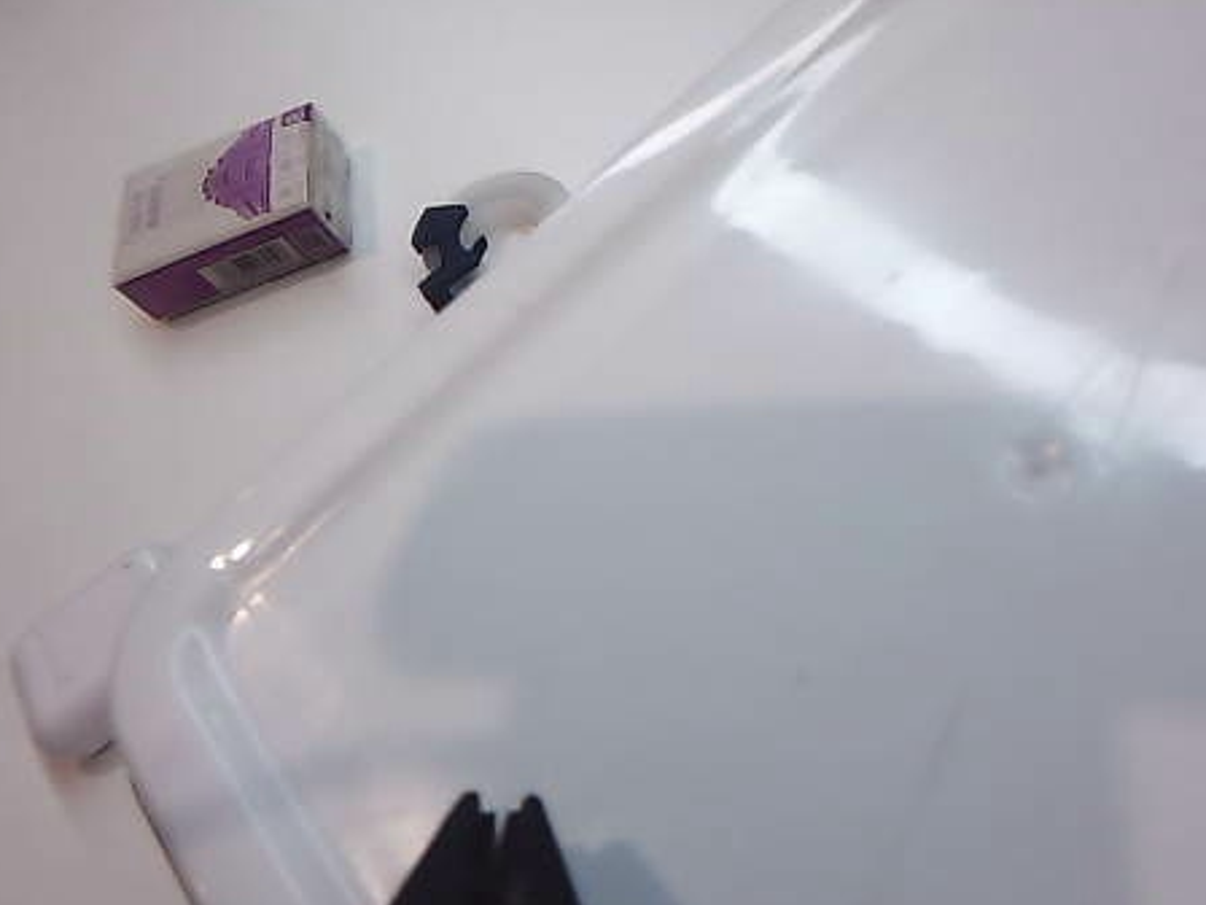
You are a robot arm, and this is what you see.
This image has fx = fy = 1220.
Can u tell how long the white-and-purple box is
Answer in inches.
3.2 in.
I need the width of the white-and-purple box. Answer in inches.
2.1 in.
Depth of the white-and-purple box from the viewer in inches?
15.5 in.
